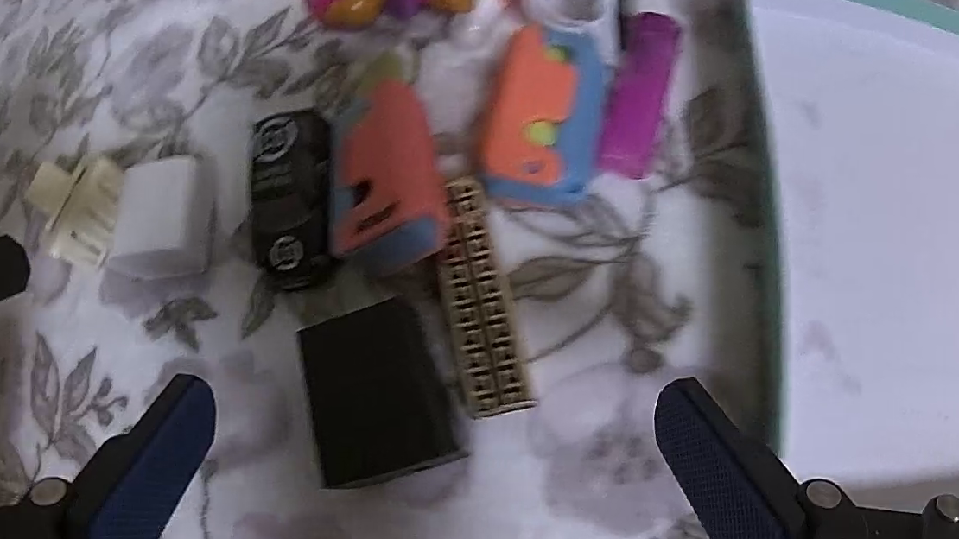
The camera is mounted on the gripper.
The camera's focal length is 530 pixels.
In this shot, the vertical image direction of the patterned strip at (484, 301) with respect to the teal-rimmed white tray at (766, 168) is down.
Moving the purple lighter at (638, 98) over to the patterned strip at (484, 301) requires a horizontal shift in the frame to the left.
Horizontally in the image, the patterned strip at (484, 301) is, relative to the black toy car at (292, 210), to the right.
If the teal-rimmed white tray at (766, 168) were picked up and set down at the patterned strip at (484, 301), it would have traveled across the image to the left.
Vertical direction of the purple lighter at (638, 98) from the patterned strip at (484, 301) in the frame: up
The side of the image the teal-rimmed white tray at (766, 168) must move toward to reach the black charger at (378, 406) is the left.
